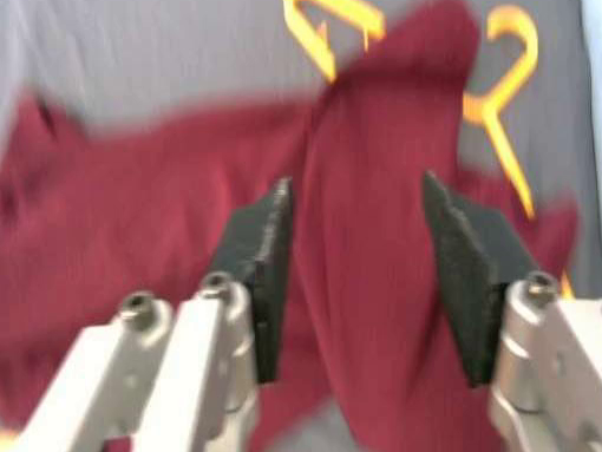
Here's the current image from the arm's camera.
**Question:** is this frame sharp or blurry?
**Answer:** It's blurry overall, with soft edges and little fine detail.

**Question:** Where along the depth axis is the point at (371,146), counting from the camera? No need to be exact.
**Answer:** 38 cm

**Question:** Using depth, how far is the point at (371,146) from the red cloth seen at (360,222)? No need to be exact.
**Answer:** 6 cm

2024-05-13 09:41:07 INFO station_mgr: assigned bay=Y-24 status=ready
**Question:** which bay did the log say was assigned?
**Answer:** The log says bay Y-24 was assigned.

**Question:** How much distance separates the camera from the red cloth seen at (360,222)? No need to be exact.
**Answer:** 36 cm

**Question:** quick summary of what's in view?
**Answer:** A crumpled maroon cloth lies on a grey surface with yellow hanger-like pieces near the top, and dark-tipped gripper fingers reach in from the bottom.

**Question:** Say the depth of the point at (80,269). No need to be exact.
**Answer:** 36 cm

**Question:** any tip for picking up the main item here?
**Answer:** Pinch a raised fold of the maroon fabric and lift slowly so it doesn't snag on the yellow pieces.

